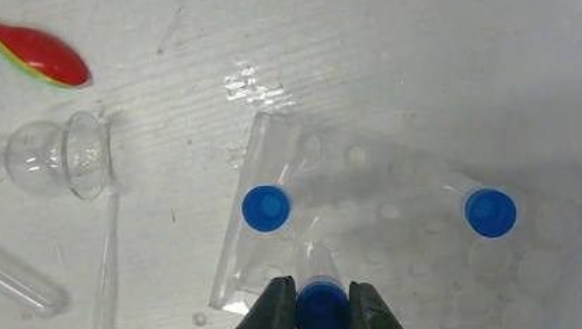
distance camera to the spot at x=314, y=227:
0.253 m
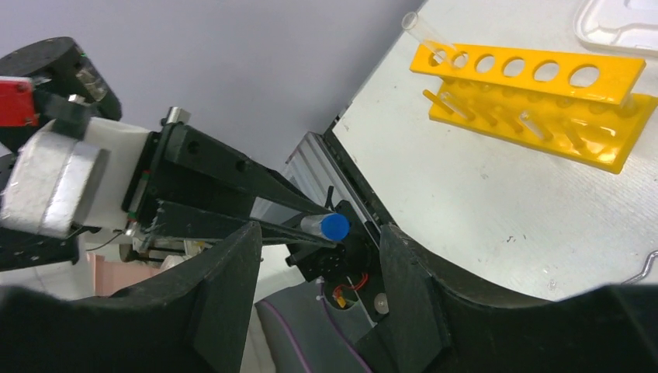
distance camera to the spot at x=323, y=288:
0.584 m
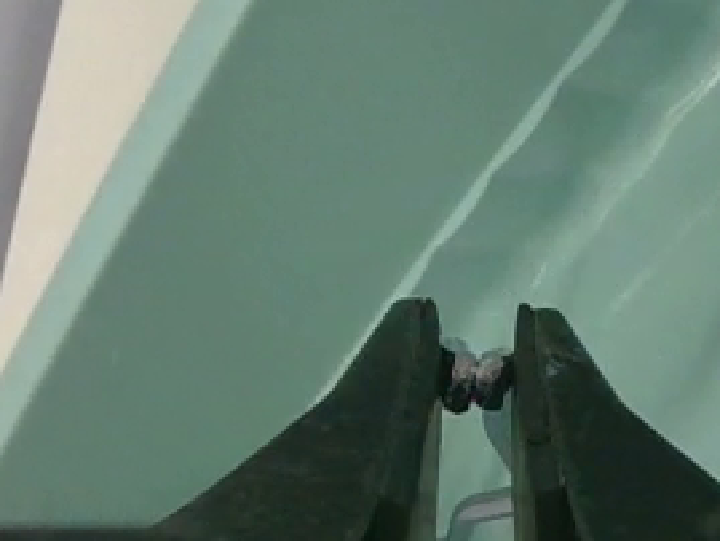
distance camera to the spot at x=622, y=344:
0.321 m
